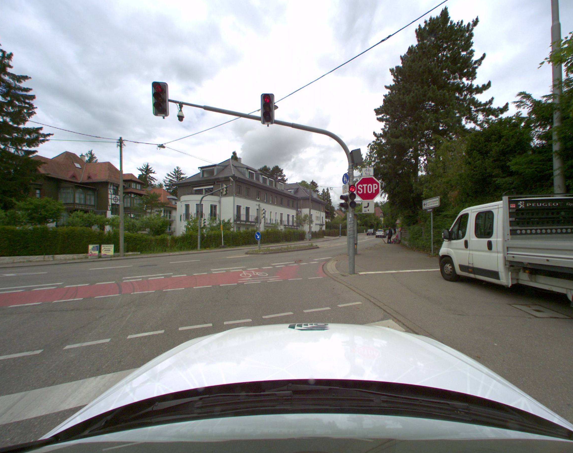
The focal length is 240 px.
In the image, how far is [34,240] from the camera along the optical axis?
67.0 feet

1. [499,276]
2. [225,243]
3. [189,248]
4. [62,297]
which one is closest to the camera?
[499,276]

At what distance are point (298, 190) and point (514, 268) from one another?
59.3m

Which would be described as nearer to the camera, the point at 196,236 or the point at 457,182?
the point at 457,182

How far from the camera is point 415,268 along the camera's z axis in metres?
9.41

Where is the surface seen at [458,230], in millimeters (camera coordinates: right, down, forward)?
(4804, 100, 6438)

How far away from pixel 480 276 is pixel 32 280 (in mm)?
14106

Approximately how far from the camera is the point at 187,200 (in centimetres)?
3652

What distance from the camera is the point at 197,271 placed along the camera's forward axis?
9.90 m

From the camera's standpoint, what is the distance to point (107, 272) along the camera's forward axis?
35.4 ft

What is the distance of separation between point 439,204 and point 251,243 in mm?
22994

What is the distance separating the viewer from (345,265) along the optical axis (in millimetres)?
10829

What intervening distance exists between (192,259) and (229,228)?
1866 cm

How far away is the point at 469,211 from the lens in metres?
5.97

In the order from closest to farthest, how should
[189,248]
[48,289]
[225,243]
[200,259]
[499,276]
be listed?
[499,276] → [48,289] → [200,259] → [189,248] → [225,243]

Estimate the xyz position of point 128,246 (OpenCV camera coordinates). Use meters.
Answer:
(-14.19, 1.85, 23.26)

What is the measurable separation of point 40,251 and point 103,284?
18353 millimetres

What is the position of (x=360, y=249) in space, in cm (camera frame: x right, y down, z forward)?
(619, 187, 1971)

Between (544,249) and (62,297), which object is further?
(62,297)

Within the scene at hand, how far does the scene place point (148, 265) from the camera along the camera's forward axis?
13.1 m

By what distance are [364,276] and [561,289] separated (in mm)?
4789

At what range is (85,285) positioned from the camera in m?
8.05

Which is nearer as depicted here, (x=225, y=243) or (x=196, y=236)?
(x=196, y=236)
